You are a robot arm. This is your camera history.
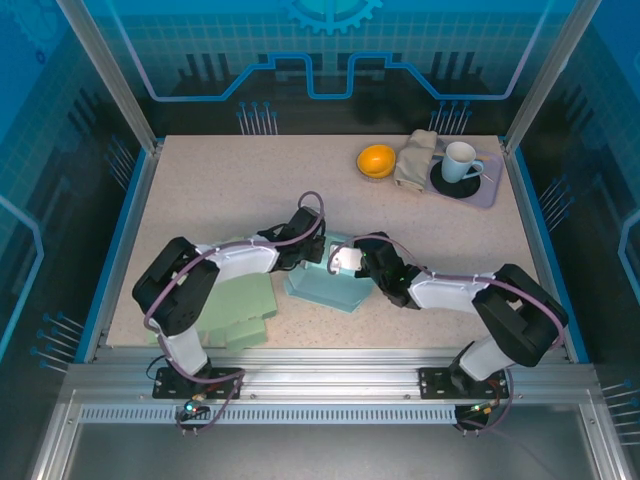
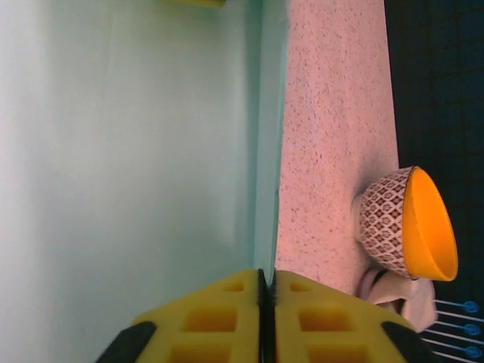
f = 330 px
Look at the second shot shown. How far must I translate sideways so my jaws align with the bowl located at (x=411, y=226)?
right: 5.1 inches
